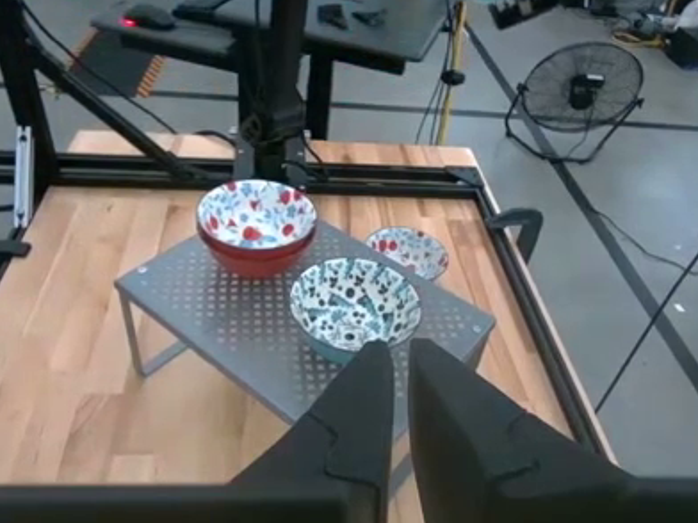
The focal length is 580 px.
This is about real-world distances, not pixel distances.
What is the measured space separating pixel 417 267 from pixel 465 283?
3.77 inches

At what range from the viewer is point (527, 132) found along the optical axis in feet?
9.96

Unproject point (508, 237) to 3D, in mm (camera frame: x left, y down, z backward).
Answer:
(-254, -39, -923)

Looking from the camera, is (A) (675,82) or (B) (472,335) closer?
(B) (472,335)

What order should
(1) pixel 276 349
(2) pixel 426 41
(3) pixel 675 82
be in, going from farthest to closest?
(3) pixel 675 82, (2) pixel 426 41, (1) pixel 276 349

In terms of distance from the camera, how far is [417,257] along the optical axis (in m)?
0.82

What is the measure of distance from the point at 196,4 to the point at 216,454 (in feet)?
3.54

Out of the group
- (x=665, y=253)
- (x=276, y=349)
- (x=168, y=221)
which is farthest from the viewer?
(x=665, y=253)

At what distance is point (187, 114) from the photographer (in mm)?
2757

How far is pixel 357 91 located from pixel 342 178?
223.2 cm

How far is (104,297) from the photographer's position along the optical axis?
751mm

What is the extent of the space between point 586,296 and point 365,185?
1.43 metres

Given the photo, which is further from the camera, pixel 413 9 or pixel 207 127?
pixel 207 127

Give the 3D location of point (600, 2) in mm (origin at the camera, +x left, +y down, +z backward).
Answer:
(-2051, -2110, -4679)

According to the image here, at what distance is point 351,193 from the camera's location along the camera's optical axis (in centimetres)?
99.3

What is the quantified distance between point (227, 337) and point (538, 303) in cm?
47.9

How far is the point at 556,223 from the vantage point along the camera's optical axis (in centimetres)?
245.5

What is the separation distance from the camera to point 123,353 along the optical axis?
68.9 centimetres

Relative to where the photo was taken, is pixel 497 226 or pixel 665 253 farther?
pixel 665 253

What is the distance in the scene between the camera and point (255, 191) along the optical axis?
24.14 inches

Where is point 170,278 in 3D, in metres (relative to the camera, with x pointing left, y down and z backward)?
(0.182, 0.017, -0.588)

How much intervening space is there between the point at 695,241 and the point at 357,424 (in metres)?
2.82

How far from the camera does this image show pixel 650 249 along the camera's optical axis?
2386 mm
